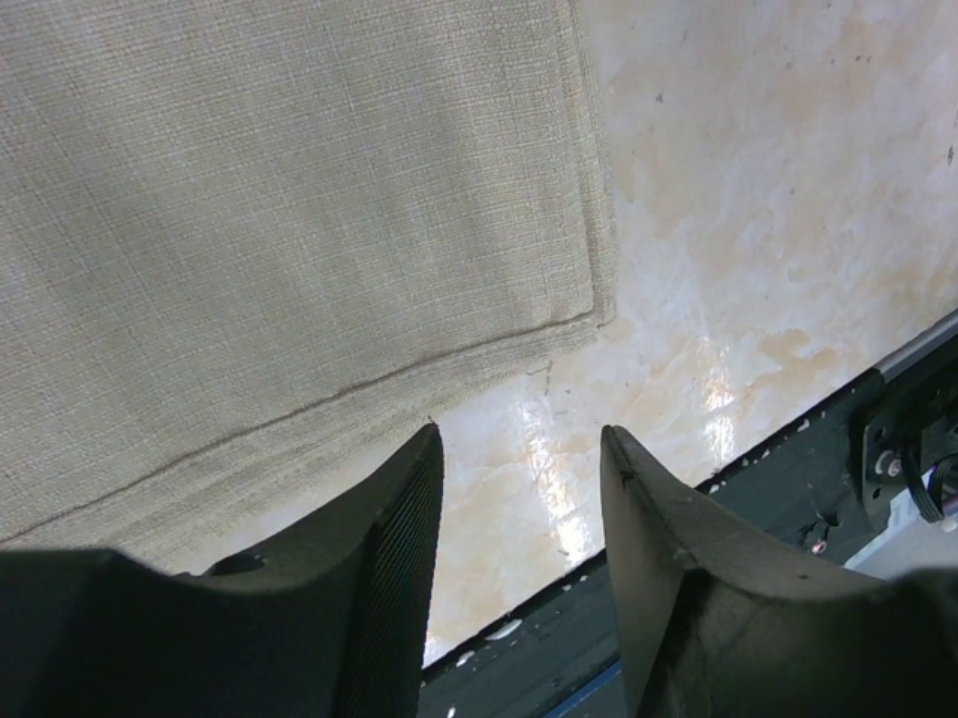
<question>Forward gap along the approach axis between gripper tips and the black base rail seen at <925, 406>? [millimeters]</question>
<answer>108</answer>
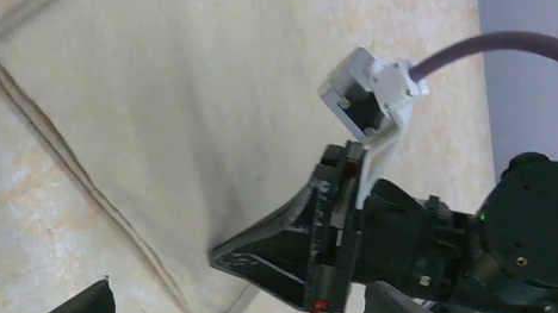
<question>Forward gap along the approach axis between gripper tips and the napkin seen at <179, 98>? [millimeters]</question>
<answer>217</answer>
